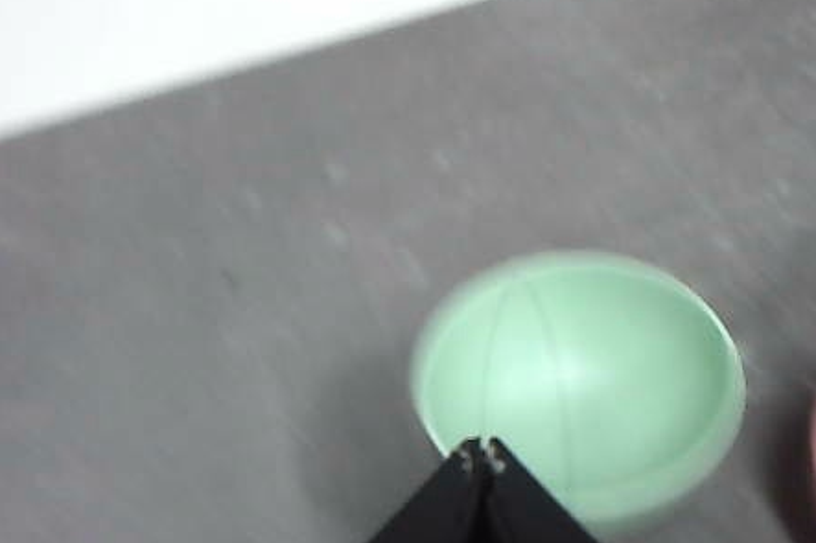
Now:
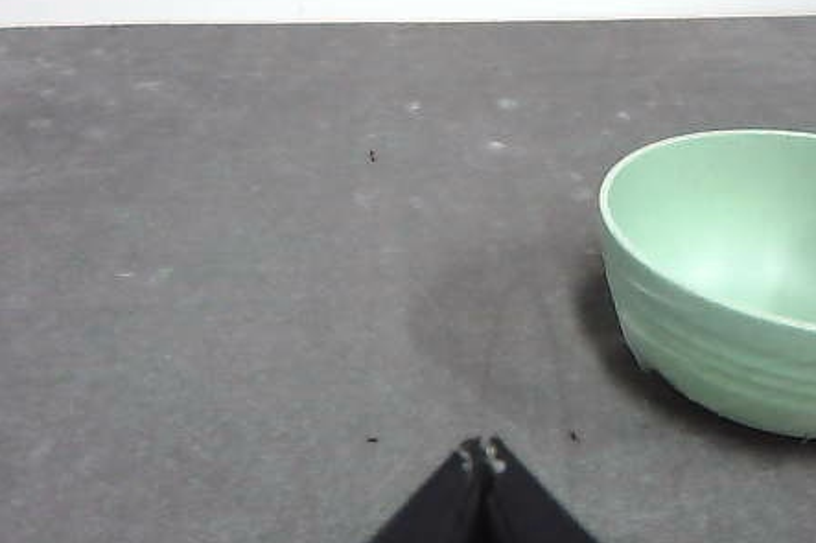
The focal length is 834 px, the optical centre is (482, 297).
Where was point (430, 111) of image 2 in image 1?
[271, 203]
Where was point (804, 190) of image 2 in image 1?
[579, 296]
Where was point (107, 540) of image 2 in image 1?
out of view
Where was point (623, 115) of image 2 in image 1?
[442, 161]
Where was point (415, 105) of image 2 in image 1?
[256, 199]
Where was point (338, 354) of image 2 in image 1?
[252, 527]
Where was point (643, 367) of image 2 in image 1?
hidden
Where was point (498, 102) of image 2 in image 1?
[329, 172]
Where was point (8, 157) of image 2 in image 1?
out of view
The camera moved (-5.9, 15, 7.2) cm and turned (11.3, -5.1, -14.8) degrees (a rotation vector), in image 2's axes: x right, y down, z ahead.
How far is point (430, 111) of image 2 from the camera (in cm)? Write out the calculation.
Match in image 1: (271, 203)
Lens distortion: small
Without the rotation = (271, 203) rotated by (-11.3, 5.1, 14.8) degrees = (358, 326)
Parallax in y = 326 - 111 = 215 px
Pixels from centre = 326 - 297 = 29 px
Depth = (focal length · move down - pixels from centre · move ahead) / parallax = (834 · 15 - 29 · 7.2) / 215 = (12510 - 208.8) / 215 = 12301.2 / 215 = 57.2 cm
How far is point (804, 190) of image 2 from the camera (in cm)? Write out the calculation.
Match in image 1: (579, 296)
Lens distortion: small
Without the rotation = (579, 296) rotated by (-11.3, 5.1, 14.8) degrees = (633, 498)
Parallax in y = 498 - 190 = 308 px
Pixels from centre = 498 - 297 = 201 px
Depth = (focal length · move down - pixels from centre · move ahead) / parallax = (834 · 15 - 201 · 7.2) / 308 = (12510 - 1447.2) / 308 = 11062.8 / 308 = 35.9 cm
